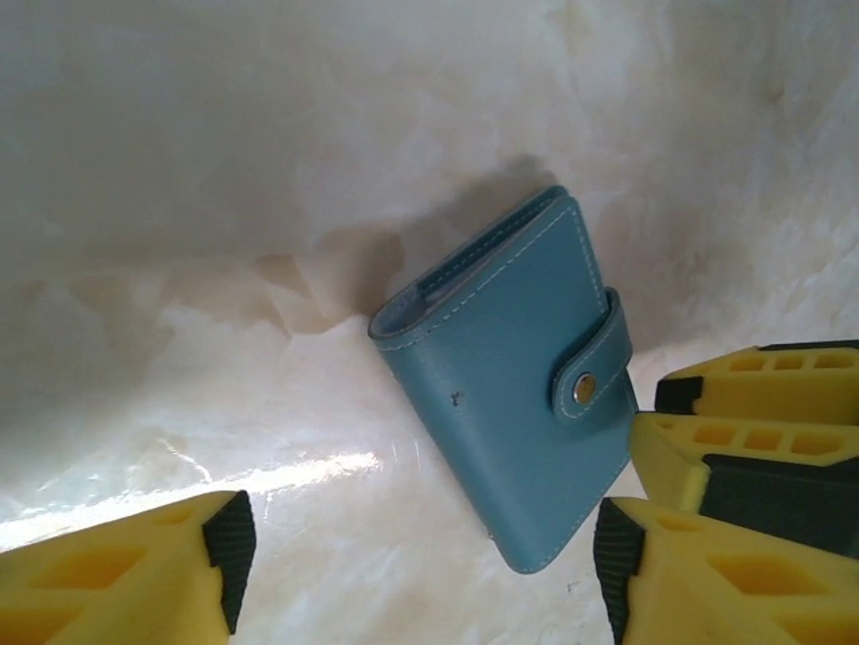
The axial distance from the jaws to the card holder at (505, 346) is 2.3 inches.
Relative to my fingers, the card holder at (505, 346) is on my right.
